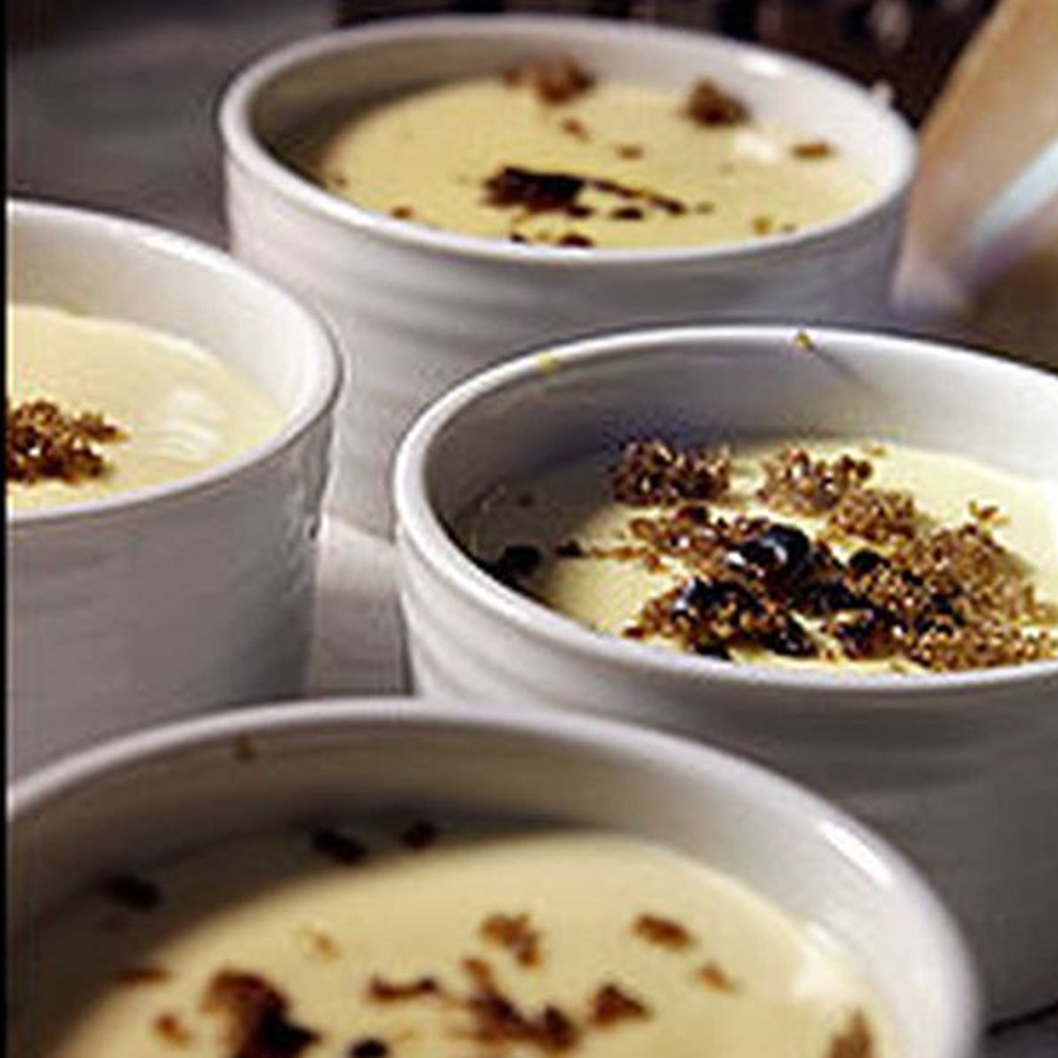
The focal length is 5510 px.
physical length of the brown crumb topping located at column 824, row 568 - 4.6 centimeters
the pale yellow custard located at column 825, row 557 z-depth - 57.9 centimeters
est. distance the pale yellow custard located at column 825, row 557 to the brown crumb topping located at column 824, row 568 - 0.2 centimeters
